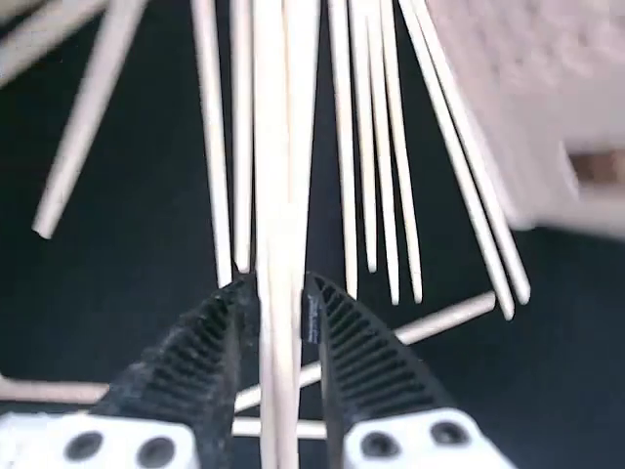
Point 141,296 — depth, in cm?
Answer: around 21.6 centimetres
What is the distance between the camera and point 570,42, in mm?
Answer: around 152 millimetres
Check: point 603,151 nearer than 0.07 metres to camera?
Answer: no
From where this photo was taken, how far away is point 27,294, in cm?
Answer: around 20.5 centimetres
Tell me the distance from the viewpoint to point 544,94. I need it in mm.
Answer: around 178 millimetres
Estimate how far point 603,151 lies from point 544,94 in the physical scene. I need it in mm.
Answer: around 32 millimetres
